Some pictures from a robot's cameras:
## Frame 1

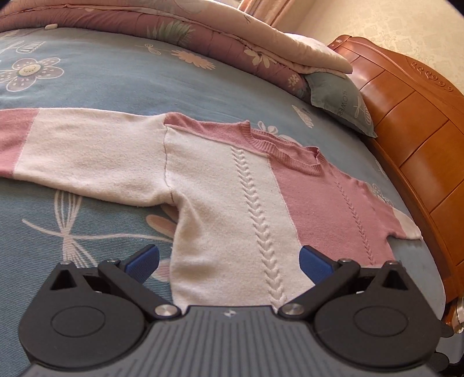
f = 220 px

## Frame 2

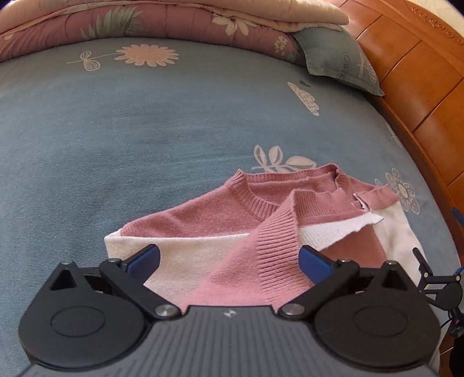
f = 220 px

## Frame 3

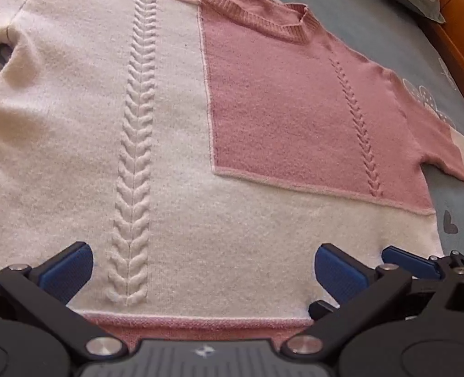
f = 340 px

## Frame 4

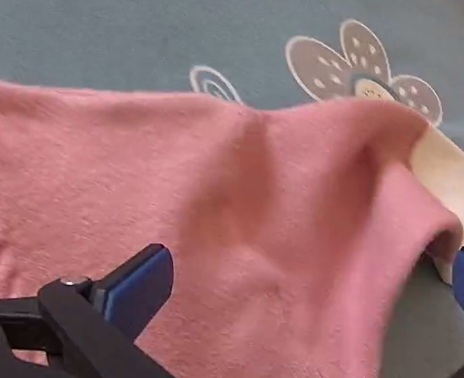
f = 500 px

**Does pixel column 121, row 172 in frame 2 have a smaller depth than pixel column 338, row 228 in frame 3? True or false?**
True.

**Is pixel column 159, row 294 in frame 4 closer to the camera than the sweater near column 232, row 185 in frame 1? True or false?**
True.

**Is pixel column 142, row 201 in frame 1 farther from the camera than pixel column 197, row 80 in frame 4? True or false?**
False.

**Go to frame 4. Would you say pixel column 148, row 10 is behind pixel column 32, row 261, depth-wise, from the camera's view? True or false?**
True.

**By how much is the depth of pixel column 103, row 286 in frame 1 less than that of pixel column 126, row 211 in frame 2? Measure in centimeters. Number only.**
12.4

